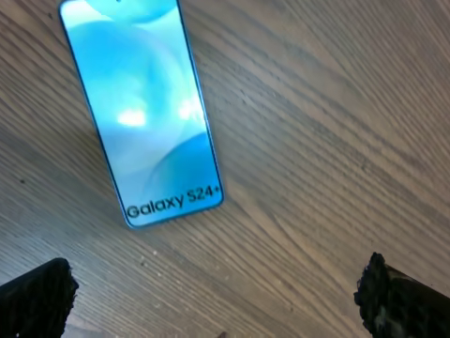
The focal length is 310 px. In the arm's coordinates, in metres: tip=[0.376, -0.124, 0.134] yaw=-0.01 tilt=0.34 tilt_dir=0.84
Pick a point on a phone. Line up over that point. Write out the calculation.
Phone: pixel (128, 42)
Spot straight below the gripper: (180, 178)
Offset right in the image ~ -0.032 m
Offset up in the image ~ 0.093 m
Image right, in the arm's axes = (cos(yaw), sin(yaw)) = (cos(-0.01), sin(-0.01)) = (1.000, -0.010)
Image up, in the arm's axes = (-sin(yaw), cos(yaw)) = (0.010, 1.000)
Move = offset right * image right + offset up * image up = -0.032 * (1.000, -0.010) + 0.093 * (0.010, 1.000) = (-0.031, 0.093) m
New position = tip + move = (0.376, -0.124) + (-0.031, 0.093) = (0.345, -0.031) m
Length of the move = sqrt((-0.031)**2 + 0.093**2) = 0.098 m
Lined up to begin with (within 0.02 m)? 0.098 >= 0.02, so no
